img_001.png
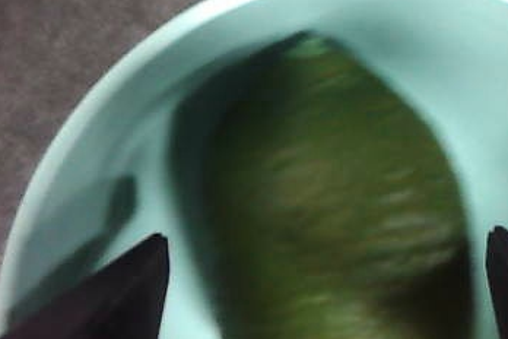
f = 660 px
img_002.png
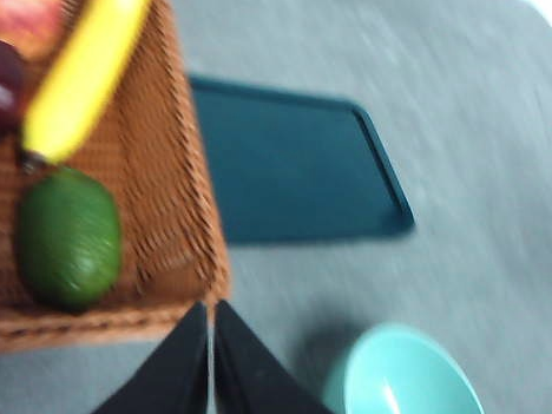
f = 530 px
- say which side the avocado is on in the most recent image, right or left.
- Left
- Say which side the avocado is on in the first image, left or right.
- Right
